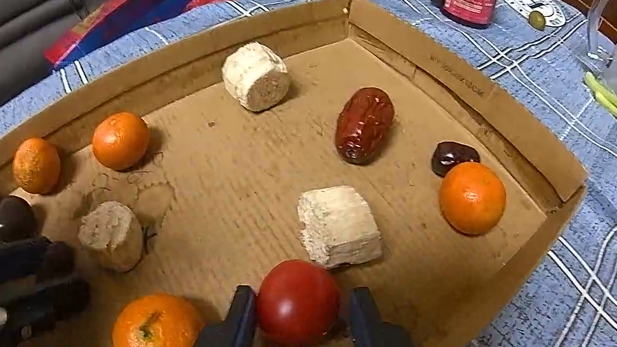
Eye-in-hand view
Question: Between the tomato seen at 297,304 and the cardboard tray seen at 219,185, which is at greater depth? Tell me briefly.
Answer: The cardboard tray is further.

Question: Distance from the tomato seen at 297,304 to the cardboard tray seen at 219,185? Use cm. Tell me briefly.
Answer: Estimated: 8.1cm.

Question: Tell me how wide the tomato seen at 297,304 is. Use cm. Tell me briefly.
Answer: About 2.8cm across.

